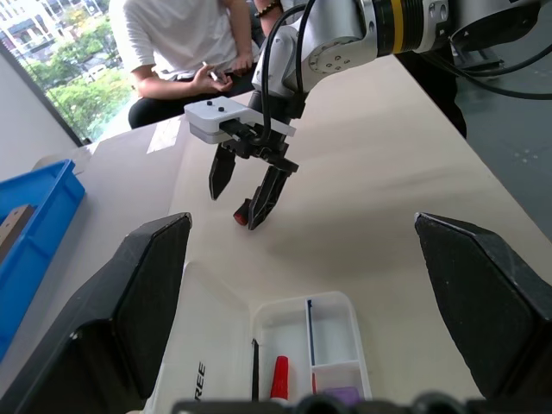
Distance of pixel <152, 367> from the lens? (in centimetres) 7.3
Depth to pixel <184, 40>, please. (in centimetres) 119.1
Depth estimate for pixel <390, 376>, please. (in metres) 0.240
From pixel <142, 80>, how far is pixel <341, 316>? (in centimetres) 111.5
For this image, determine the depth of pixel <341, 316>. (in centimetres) 28.3
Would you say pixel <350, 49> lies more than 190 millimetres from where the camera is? Yes
